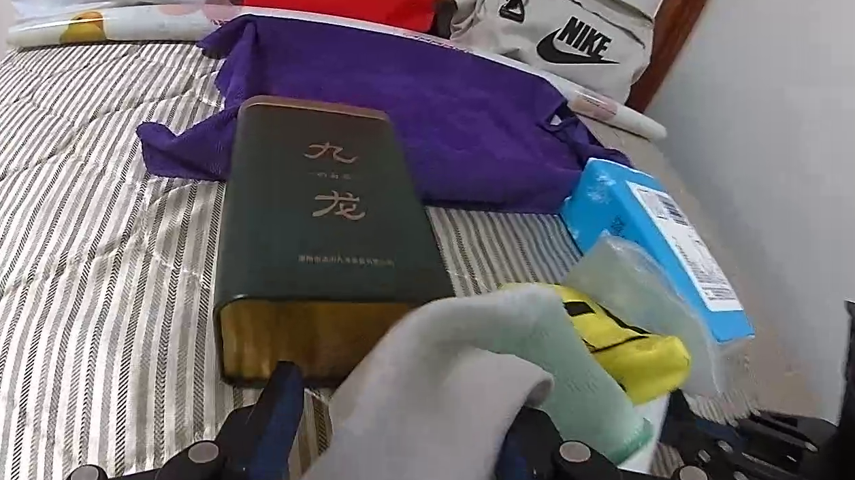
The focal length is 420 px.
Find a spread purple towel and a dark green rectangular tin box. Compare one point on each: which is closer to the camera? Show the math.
Spread purple towel: pixel (429, 113), depth ≈ 34.0 cm
Dark green rectangular tin box: pixel (320, 235), depth ≈ 13.4 cm
Comparison: 13.4 < 34.0
Answer: dark green rectangular tin box
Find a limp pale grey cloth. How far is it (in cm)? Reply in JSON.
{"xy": [429, 406], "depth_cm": 10.0}
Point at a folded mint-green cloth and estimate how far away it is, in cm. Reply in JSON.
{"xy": [582, 371], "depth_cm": 11.6}
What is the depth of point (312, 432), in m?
0.152
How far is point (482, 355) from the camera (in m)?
0.106
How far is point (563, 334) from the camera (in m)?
0.114
